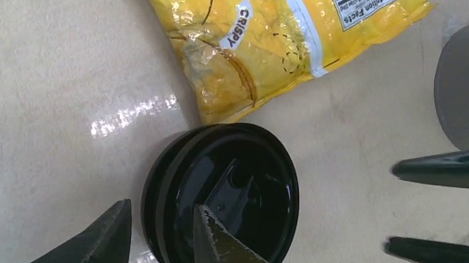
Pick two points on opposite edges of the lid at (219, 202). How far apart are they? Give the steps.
True size ≈ 8.8 cm
Opposite edges: (142, 226), (297, 179)
Size in pixels = √((297 - 142)² + (226 - 179)²) = 162 px
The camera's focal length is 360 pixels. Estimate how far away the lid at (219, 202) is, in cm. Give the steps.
Depth = focal length × true size / size in pixels = 360 × 8.8 / 162 = 19.6 cm
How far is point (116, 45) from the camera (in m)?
0.20
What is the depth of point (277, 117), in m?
0.23
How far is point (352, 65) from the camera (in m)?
0.25
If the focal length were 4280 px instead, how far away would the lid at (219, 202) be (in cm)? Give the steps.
Depth = focal length × true size / size in pixels = 4280 × 8.8 / 162 = 232.5 cm
